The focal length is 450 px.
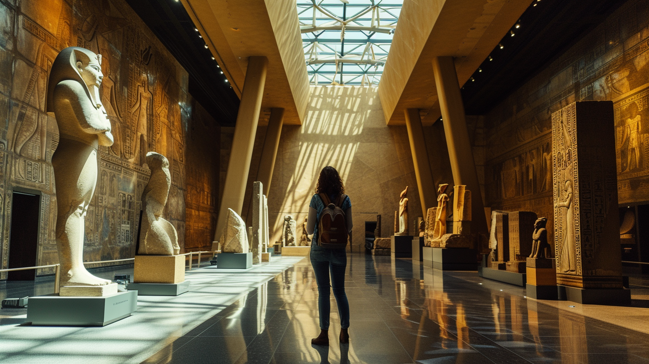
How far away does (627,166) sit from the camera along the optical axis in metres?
16.8

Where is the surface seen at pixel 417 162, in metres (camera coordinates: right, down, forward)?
(5.86, -1.25, 28.23)

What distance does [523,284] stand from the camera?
9875 millimetres

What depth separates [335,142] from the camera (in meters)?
32.9

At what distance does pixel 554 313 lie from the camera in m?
6.42

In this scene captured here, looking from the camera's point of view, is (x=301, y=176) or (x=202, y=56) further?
(x=301, y=176)

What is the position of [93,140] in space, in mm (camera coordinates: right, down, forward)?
(-2948, -533, 5723)

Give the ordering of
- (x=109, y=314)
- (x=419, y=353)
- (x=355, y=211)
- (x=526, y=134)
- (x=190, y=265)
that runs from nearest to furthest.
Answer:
(x=419, y=353), (x=109, y=314), (x=190, y=265), (x=526, y=134), (x=355, y=211)

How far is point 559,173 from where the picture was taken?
26.8 feet

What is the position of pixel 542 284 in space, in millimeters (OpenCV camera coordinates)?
(4001, 1876, 8211)

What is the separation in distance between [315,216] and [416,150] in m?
24.8

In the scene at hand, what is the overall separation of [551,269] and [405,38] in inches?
613

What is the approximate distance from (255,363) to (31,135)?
10800 mm

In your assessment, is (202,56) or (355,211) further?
(355,211)

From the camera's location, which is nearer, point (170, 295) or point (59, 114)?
point (59, 114)

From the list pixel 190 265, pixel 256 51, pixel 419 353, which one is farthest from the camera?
pixel 256 51

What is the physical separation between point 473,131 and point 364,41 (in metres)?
10.9

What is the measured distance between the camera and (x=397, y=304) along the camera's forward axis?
23.4 feet

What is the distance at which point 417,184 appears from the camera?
28.7 metres

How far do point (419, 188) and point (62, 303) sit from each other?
24488mm

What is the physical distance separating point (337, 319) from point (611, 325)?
133 inches

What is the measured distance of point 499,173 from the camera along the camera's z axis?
102 feet

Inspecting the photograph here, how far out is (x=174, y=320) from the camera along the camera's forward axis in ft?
18.5
